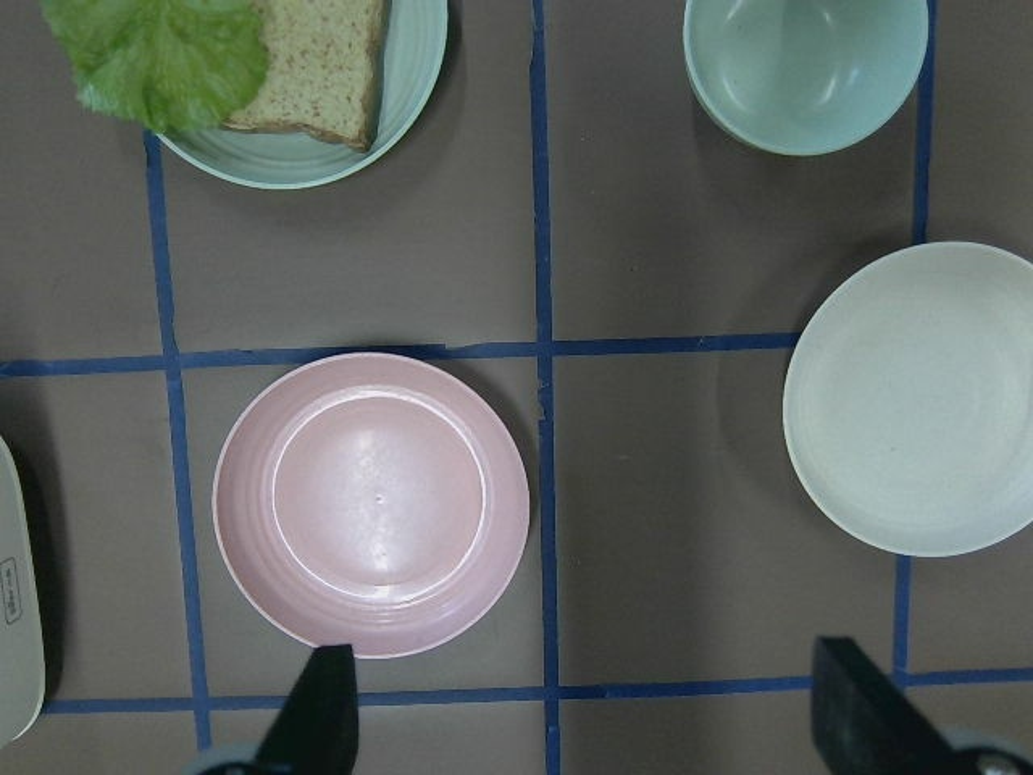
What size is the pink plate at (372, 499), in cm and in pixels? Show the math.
Physical size ~ 20.7 cm
Edge pixels: (213, 505), (528, 505)
Size in the image = 528 - 213 = 315 px
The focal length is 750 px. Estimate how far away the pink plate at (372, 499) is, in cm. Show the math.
Depth = focal length * physical size / size in the image = 750 * 20.7 / 315 = 49.3 cm
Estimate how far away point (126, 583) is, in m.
0.507
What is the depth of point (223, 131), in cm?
44.7
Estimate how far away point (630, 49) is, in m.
0.463
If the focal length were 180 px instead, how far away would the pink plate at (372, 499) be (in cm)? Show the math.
Depth = focal length * physical size / size in the image = 180 * 20.7 / 315 = 11.8 cm
